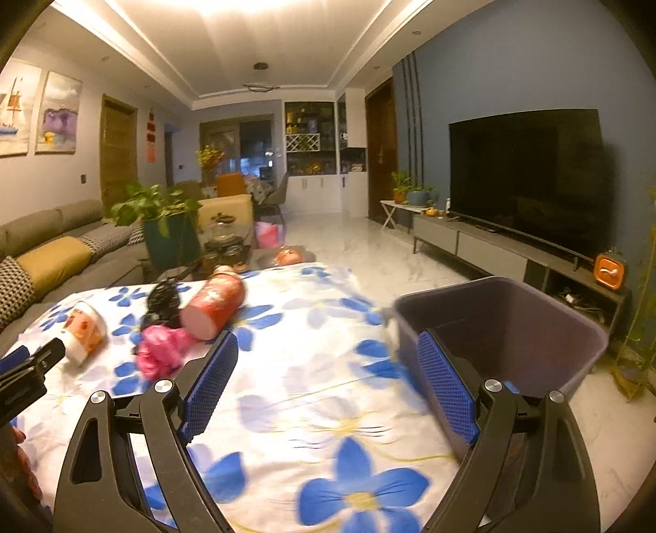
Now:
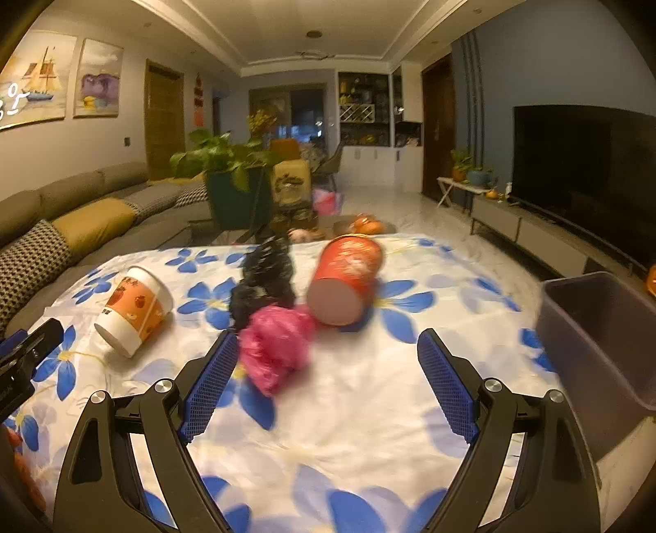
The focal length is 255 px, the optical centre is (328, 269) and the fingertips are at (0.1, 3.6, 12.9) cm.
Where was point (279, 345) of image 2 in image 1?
[158, 351]
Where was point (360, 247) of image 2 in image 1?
[222, 282]
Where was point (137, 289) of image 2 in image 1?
[82, 316]
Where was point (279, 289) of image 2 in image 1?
[169, 315]
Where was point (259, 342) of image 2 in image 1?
[146, 349]
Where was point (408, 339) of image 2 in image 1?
[245, 348]
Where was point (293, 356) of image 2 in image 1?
[167, 359]
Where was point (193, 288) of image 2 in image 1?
[125, 318]
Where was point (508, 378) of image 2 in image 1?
[313, 381]
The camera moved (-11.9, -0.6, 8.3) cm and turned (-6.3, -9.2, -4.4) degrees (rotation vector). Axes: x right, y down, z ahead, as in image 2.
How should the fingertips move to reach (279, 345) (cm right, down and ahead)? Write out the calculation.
Match in image 1: (158, 351)
Lens distortion: too large to triangulate
Depth by eye ≈ 17.3 cm
Right of the camera ≈ -3.5 cm
Down from the camera ≈ 5.4 cm
Offset = (right, down, depth) - fingertips = (-3.5, 5.4, 17.3) - (0.1, 3.6, 12.9) = (-3.6, 1.8, 4.4) cm
Between the fingers? no
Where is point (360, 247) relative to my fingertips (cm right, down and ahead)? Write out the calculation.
Match in image 1: (222, 282)
Lens distortion: too large to triangulate
Depth by eye ≈ 24.6 cm
Right of the camera = (x - centre x) * depth / focal length = (360 - 328) * 24.6 / 255 = 3.1 cm
Down from the camera = (y - centre y) * depth / focal length = (247 - 269) * 24.6 / 255 = -2.1 cm
Offset = (right, down, depth) - fingertips = (3.1, -2.1, 24.6) - (0.1, 3.6, 12.9) = (3.0, -5.7, 11.7) cm
Between the fingers? no
